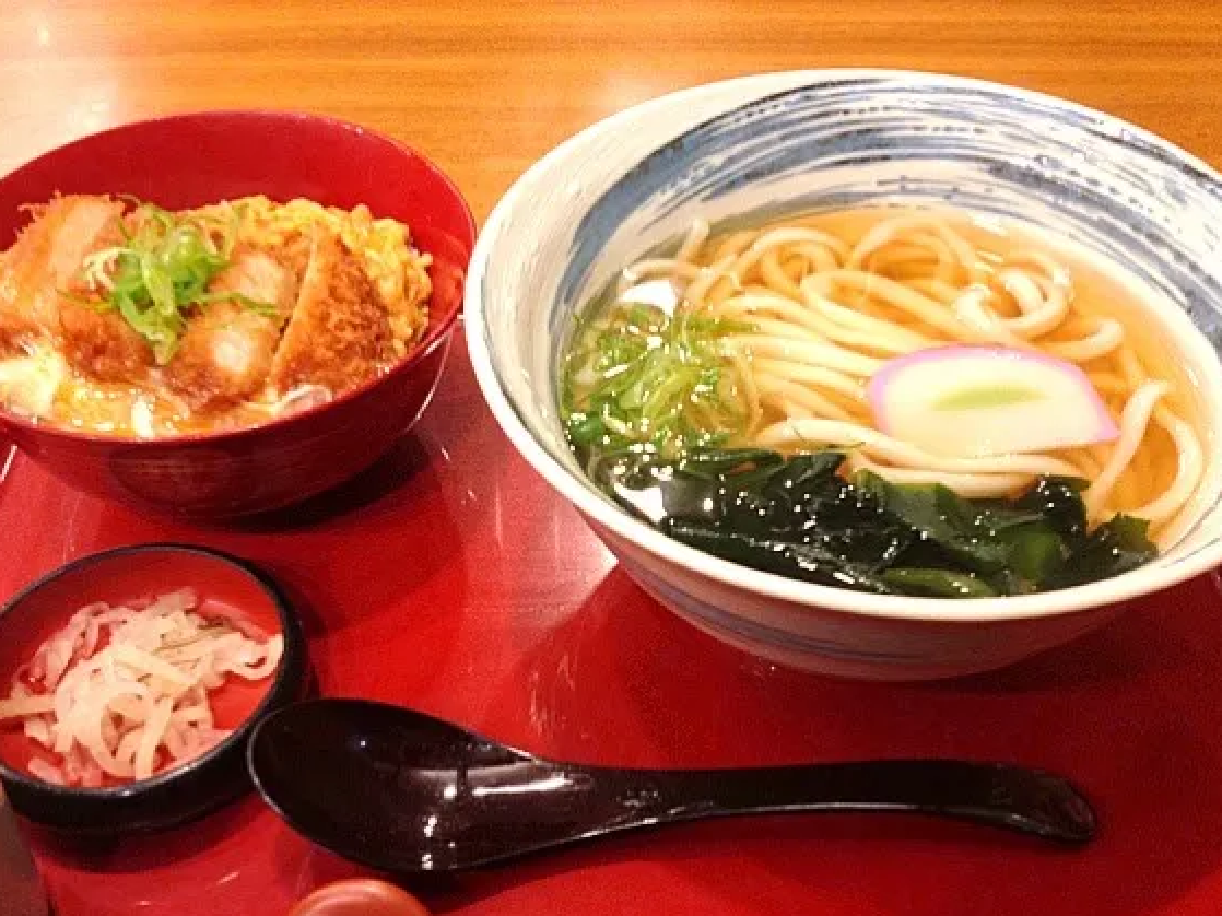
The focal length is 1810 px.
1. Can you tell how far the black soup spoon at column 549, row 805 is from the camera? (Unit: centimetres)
39.2 centimeters
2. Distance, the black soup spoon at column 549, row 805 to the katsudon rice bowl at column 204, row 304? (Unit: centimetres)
16.1 centimeters
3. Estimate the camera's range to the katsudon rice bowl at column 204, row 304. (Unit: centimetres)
46.0 centimeters
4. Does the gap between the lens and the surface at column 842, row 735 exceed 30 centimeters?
yes
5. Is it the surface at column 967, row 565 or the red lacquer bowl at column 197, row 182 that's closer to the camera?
the surface at column 967, row 565
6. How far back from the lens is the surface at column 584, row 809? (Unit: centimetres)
39.1 centimeters
